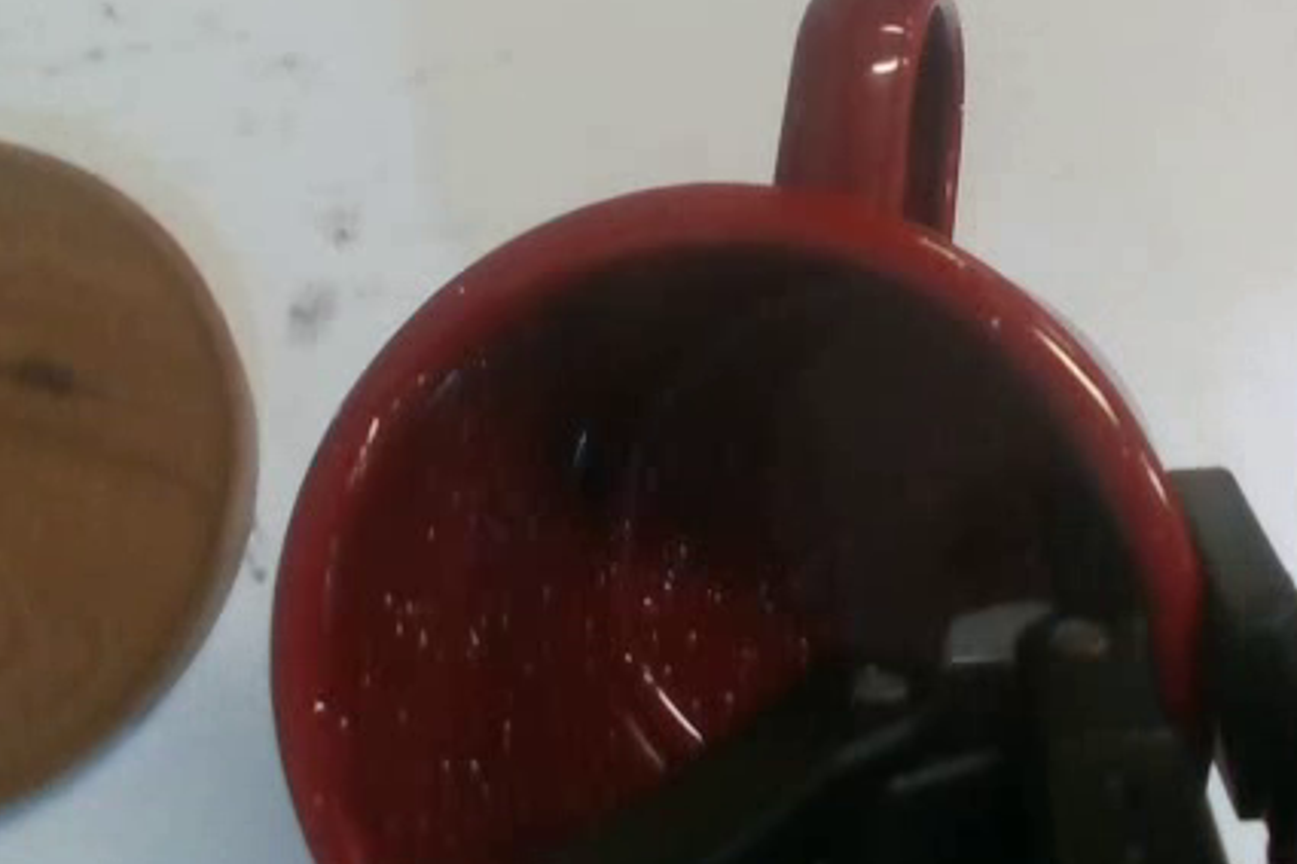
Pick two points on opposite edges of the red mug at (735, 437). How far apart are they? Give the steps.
True size ~ 8.0 cm
Edge pixels: (278, 582), (1069, 332)
Apparent size = sqrt((1069 - 278)**2 + (582 - 332)**2) = 830 px
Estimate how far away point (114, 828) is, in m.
0.372
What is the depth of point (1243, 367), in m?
0.393
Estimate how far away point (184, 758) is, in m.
0.375
